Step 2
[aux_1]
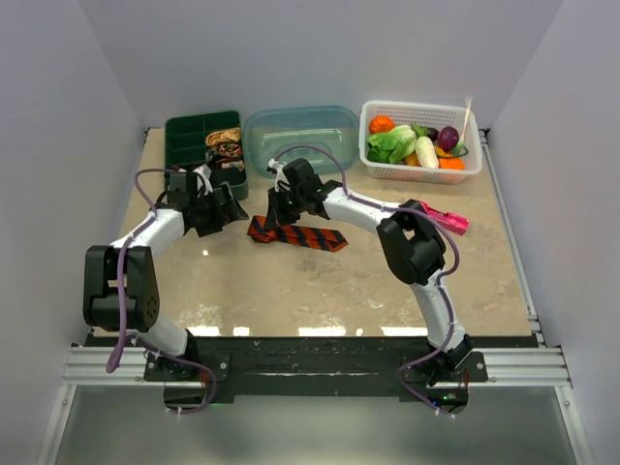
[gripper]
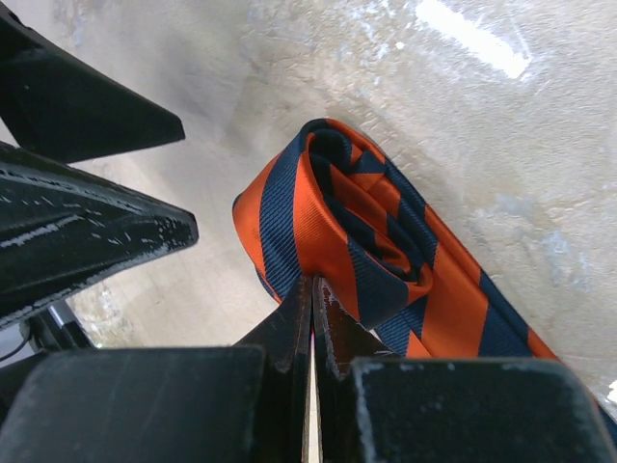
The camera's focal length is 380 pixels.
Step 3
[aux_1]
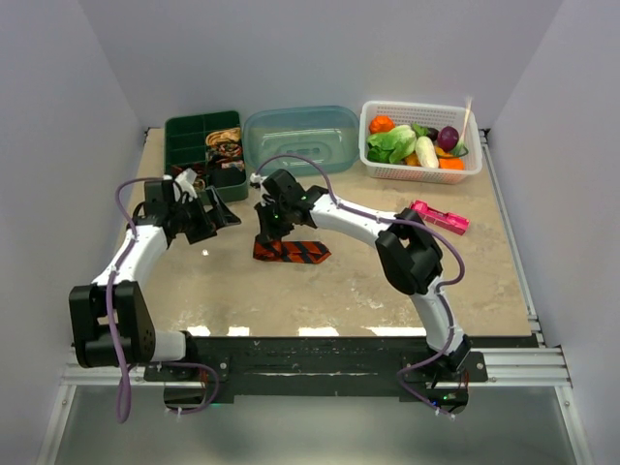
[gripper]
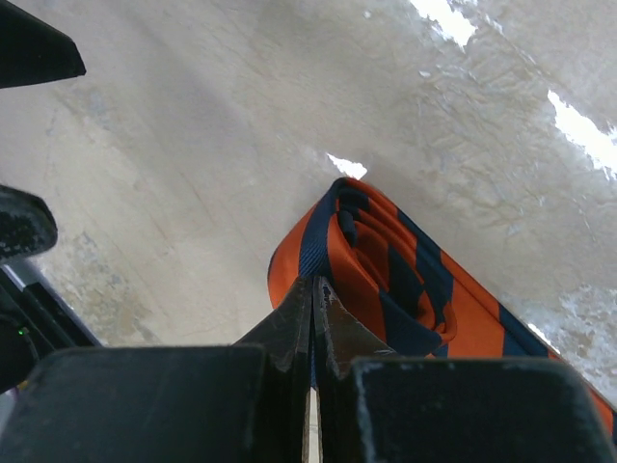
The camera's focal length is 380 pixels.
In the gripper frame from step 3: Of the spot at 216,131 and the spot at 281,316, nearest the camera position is the spot at 281,316.
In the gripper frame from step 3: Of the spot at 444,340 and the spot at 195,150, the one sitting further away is the spot at 195,150.
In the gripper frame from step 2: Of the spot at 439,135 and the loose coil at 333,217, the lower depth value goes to the loose coil at 333,217.
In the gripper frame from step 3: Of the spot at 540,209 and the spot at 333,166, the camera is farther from the spot at 333,166.
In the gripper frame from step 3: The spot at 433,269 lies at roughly 17.3 cm from the camera.
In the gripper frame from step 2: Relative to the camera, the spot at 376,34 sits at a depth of 15.8 cm.
